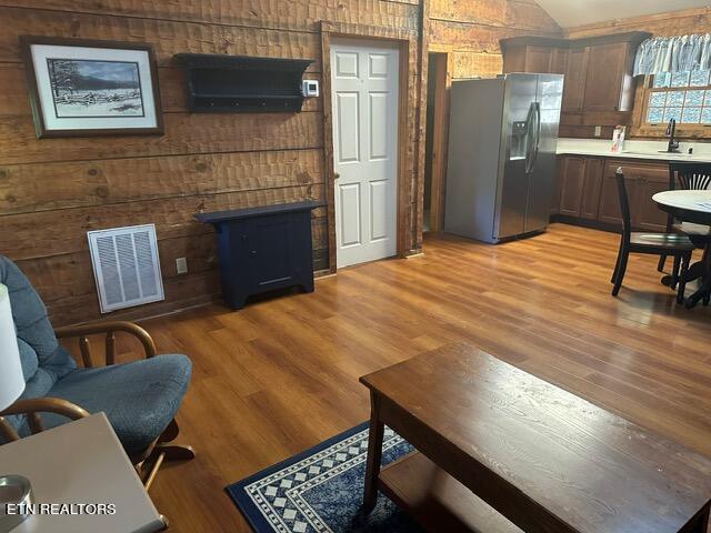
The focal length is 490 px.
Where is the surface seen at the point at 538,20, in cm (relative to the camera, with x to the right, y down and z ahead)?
(229, -308, 613)

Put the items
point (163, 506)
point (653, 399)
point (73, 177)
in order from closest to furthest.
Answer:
point (163, 506) → point (653, 399) → point (73, 177)

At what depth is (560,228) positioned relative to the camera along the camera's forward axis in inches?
243

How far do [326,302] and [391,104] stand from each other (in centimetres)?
207

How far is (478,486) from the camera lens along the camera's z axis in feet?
4.40

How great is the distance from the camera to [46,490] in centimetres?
98

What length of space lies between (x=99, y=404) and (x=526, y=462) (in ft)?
4.69

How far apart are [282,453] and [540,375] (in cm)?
150

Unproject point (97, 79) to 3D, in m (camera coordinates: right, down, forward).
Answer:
(-1.62, -1.18, 3.07)

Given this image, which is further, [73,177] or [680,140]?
[680,140]

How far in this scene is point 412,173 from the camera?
485 centimetres

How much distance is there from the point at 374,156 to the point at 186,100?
185cm

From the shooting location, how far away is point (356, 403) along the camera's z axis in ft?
8.16

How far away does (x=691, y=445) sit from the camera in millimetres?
2131

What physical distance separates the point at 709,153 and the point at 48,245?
20.9ft

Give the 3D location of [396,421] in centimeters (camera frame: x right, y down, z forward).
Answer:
(13, 51, 162)

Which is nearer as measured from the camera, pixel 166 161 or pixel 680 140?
pixel 166 161

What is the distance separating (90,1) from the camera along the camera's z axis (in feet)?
9.77

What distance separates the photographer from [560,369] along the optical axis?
281cm

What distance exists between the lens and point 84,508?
0.94m

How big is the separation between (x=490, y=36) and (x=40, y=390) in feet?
18.6

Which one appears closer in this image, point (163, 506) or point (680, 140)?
point (163, 506)

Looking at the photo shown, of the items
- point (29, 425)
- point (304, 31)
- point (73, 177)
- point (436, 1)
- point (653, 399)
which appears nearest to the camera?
point (29, 425)
